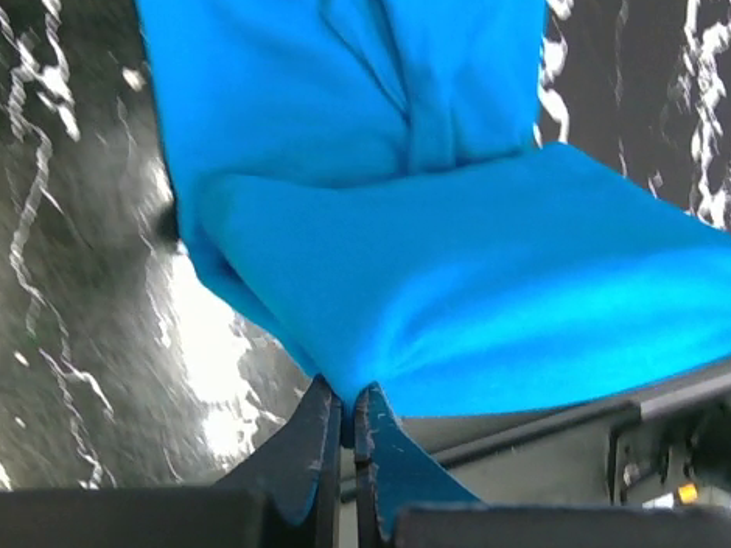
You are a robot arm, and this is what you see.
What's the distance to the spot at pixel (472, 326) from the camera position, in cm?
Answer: About 16.4cm
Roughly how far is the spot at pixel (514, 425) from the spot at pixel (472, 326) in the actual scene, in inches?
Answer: About 10.4in
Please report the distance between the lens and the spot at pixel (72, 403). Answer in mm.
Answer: About 276mm
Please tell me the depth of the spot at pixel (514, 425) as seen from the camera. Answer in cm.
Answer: About 40.4cm
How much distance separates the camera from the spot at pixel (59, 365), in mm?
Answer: About 271mm
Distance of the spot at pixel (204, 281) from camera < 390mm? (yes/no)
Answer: Yes
